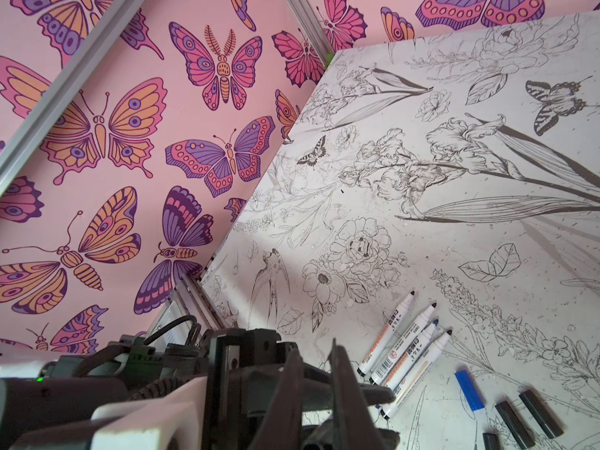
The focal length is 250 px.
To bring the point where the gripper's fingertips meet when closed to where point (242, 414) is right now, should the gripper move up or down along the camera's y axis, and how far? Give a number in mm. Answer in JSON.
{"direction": "down", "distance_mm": 48}

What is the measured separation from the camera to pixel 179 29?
0.534 m

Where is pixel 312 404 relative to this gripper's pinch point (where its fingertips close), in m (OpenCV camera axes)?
(0.002, 0.039, 0.039)

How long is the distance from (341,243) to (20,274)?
61.0 centimetres

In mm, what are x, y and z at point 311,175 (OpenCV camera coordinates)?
(26, -103, 561)

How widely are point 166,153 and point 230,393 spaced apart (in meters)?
0.572

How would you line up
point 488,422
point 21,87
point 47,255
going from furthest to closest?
point 47,255 > point 21,87 > point 488,422

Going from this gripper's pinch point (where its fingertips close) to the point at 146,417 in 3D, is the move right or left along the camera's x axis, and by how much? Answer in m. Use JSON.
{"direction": "left", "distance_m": 0.056}

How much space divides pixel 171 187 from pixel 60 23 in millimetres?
309

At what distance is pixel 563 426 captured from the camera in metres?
0.221

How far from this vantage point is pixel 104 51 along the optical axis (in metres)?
0.460

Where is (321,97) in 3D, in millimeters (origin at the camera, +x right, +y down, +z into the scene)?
(59, -312, 653)

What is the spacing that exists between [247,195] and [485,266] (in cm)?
60.4

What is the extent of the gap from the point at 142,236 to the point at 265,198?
298 mm

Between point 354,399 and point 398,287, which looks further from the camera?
point 398,287

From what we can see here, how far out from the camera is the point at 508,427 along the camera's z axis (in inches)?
9.25

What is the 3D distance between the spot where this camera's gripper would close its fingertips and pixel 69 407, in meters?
0.152

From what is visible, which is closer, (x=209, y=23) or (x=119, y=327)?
(x=209, y=23)

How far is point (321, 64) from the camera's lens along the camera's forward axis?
758mm

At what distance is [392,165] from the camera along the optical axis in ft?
1.444

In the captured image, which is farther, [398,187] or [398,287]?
[398,187]

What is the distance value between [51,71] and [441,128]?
2.195 feet

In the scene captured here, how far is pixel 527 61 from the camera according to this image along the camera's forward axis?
362 mm

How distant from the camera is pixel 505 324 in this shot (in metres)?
0.270

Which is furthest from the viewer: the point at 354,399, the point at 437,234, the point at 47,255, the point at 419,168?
the point at 47,255

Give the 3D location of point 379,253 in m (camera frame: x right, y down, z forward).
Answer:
(0.126, 0.041, 0.393)

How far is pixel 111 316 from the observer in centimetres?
64.0
